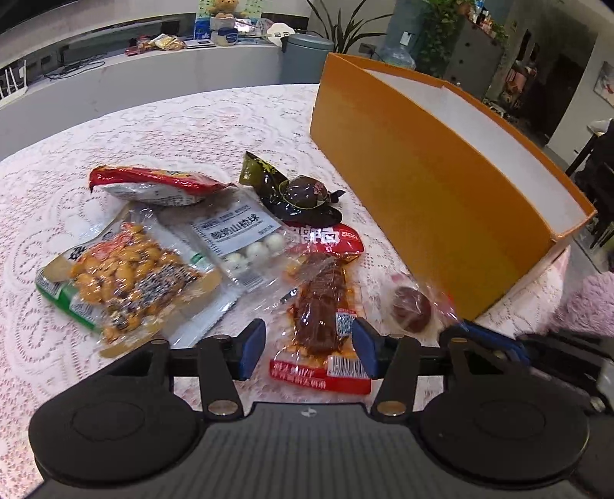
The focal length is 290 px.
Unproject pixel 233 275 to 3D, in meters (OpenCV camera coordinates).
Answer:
(-0.049, 0.012, 0.183)

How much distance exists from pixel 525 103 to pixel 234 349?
5.223 meters

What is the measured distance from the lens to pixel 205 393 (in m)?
0.066

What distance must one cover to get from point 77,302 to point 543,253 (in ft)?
0.899

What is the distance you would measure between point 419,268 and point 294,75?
1411mm

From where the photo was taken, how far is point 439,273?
7.98 inches

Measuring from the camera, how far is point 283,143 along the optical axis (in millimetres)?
316

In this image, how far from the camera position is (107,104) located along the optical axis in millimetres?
941

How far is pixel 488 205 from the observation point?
15.1 cm

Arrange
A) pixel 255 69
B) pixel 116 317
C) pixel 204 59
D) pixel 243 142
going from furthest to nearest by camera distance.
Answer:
pixel 255 69 → pixel 204 59 → pixel 243 142 → pixel 116 317

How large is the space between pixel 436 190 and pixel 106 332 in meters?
0.231

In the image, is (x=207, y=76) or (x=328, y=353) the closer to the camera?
(x=328, y=353)

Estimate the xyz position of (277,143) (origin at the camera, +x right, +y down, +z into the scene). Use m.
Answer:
(-0.036, -0.133, 0.315)

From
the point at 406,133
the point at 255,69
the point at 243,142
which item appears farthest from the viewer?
the point at 255,69

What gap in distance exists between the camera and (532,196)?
0.269 meters

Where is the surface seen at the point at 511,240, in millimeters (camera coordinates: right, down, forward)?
(123, -10, 140)

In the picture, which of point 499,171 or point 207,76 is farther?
point 207,76

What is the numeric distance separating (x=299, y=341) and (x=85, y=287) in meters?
0.134

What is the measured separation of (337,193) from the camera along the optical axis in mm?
252

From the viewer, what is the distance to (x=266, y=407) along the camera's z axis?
6.1 centimetres

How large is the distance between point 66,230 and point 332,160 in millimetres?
280

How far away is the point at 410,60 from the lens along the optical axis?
171.0 centimetres

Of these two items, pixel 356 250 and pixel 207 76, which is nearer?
pixel 356 250
